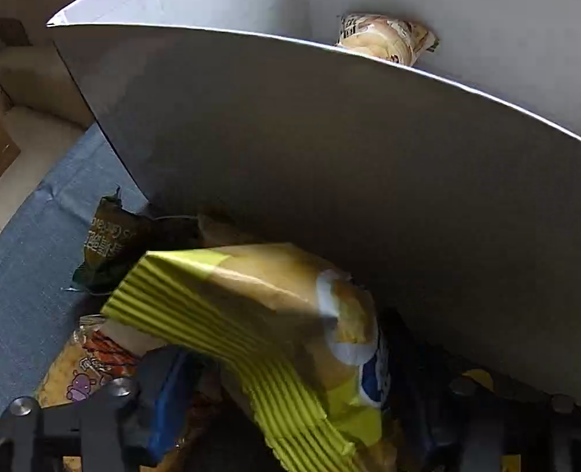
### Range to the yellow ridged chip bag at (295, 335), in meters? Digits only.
0.067

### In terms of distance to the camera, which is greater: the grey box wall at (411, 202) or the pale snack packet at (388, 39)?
pale snack packet

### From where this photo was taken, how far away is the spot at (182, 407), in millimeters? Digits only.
84

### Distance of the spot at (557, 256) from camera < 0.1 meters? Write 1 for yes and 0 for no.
1

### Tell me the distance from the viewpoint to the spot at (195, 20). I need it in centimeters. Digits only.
16.6

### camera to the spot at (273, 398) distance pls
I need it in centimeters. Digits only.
7.2

